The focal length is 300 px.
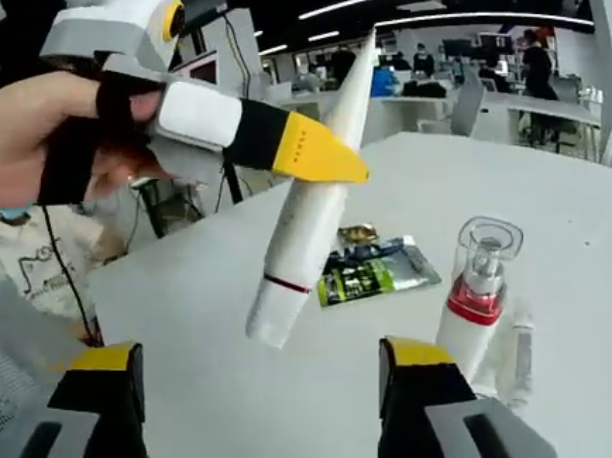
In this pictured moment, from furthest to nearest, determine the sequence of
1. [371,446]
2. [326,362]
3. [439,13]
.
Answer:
[439,13] > [326,362] > [371,446]

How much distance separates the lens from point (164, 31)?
124 mm

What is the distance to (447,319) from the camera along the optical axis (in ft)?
0.560

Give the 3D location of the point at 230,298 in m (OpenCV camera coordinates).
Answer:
(-0.101, 0.096, 0.393)

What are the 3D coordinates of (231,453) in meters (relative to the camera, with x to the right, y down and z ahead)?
(-0.054, 0.194, 0.197)

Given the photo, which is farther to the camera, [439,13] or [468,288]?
[439,13]

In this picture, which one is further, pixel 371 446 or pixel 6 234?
pixel 6 234

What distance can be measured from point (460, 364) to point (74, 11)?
312 mm

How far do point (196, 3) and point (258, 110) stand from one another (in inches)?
23.43

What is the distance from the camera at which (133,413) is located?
6.6 centimetres

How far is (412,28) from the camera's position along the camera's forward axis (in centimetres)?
465.8

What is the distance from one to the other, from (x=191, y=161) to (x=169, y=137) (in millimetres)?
19

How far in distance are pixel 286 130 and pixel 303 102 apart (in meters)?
3.342

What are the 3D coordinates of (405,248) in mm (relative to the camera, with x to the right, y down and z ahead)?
(151, 30, 433)

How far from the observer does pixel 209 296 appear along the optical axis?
39.9cm

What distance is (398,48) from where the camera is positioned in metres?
4.952

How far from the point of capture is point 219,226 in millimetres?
602

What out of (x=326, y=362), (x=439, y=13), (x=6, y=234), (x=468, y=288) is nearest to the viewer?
(x=468, y=288)

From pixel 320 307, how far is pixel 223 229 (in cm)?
31.2

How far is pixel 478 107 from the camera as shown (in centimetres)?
161.1

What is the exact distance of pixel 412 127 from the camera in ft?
8.599

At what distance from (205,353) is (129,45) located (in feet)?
1.015

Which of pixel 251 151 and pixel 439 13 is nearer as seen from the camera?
pixel 251 151
